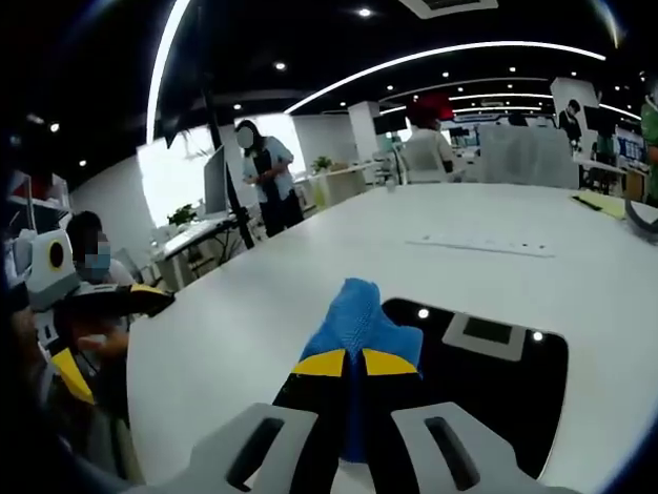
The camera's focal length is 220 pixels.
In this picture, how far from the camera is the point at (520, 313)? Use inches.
The depth is 7 in.
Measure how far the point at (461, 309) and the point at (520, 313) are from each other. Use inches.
About 3 in, straight-line.
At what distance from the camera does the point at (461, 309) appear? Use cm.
Looks like 22 cm.
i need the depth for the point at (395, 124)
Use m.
3.19 m.
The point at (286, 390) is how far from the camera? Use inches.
The camera is 3 in from the point at (286, 390).
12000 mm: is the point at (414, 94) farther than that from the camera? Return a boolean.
False
